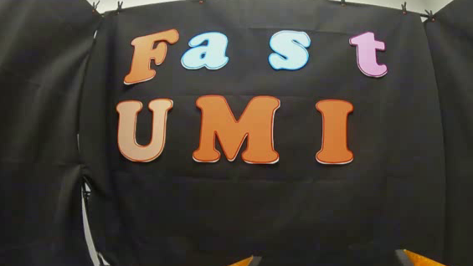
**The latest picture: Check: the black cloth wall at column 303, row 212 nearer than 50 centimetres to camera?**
No.

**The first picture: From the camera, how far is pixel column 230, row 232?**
110.2 centimetres.

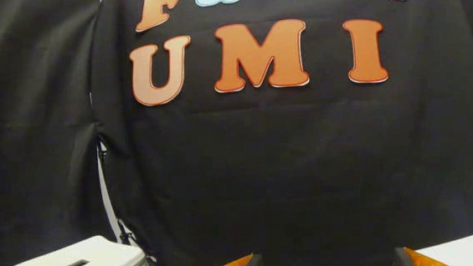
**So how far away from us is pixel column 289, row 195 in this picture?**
103.4 centimetres.

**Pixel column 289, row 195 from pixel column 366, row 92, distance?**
55.3 centimetres.

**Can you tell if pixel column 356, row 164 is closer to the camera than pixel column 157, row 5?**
Yes.

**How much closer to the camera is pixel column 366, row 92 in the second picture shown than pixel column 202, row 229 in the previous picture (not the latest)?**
17.2 centimetres.

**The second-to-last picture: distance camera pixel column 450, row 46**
100.6 centimetres.

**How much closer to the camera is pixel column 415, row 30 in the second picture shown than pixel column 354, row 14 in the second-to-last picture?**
30.3 centimetres.

